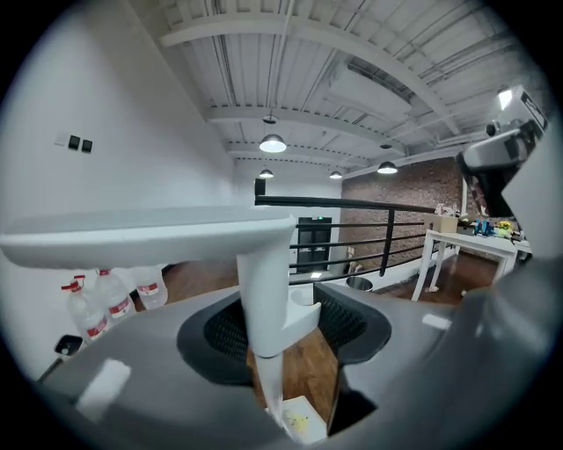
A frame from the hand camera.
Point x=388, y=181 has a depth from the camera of 4038 mm.
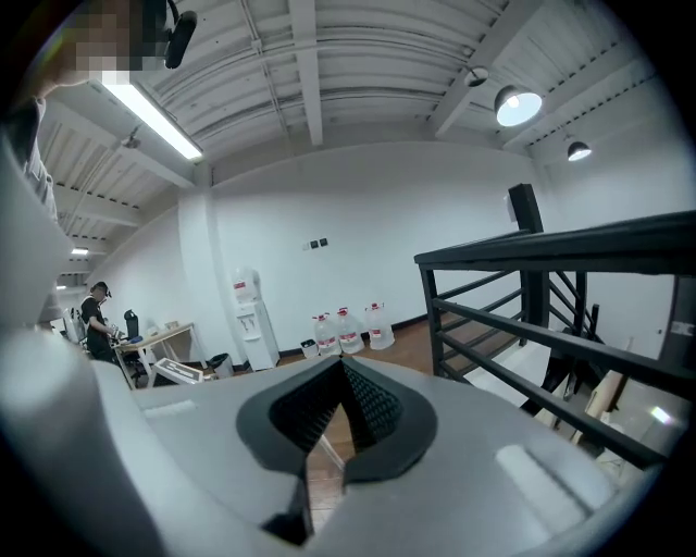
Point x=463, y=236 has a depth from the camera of 2143 mm.
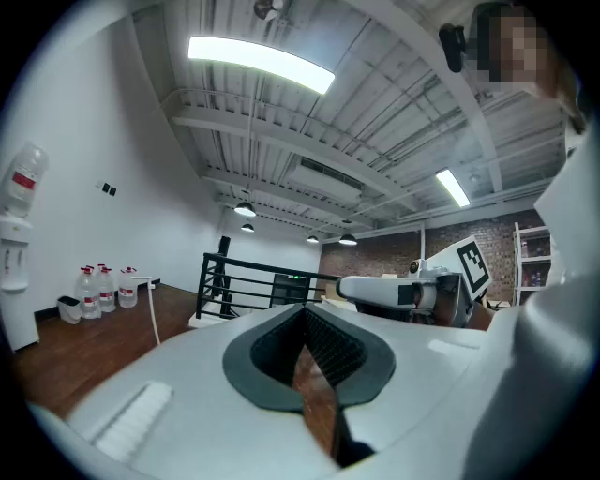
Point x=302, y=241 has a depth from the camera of 7374 mm.
